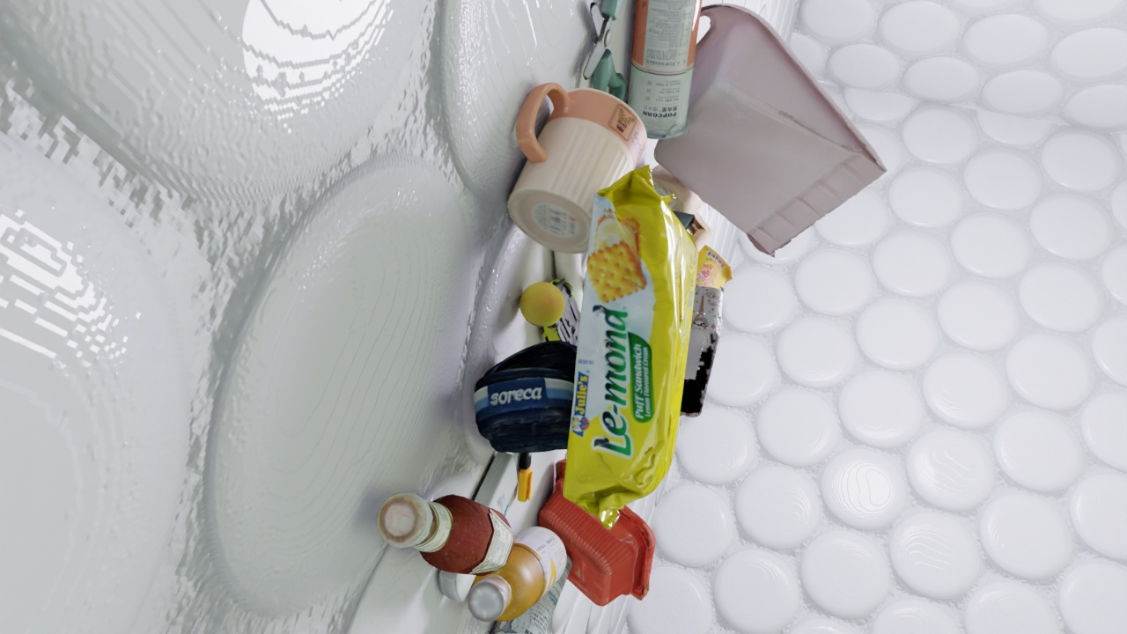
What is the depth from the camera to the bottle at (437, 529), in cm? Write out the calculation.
Edge pixels: (379, 510), (510, 551)
Physical size across the line of sight ≈ 10.2 cm
Size in the image = √((510 − 379)² + (551 − 510)²) = 137 px
Focal length ≈ 810 px
Distance = focal length × physical size ÷ size in the image = 810 × 10.2 ÷ 137 = 60.3 cm
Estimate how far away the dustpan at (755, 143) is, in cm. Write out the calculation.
Edge pixels: (702, 8), (857, 193)
Physical size across the line of sight ≈ 29.0 cm
Size in the image = √((857 − 702)² + (193 − 8)²) = 241 px
Distance = focal length × physical size ÷ size in the image = 810 × 29.0 ÷ 241 = 97.5 cm
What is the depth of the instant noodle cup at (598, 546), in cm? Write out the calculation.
Edge pixels: (540, 509), (647, 590)
Physical size across the line of sight ≈ 17.1 cm
Size in the image = √((647 − 540)² + (590 − 509)²) = 134 px
Distance = focal length × physical size ÷ size in the image = 810 × 17.1 ÷ 134 = 103.4 cm
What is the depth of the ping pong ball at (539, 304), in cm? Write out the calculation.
Edge pixels: (519, 304), (565, 304)
Physical size across the line of sight ≈ 4.1 cm
Size in the image = 565 − 519 = 46 px
Distance = focal length × physical size ÷ size in the image = 810 × 4.1 ÷ 46 = 72.2 cm
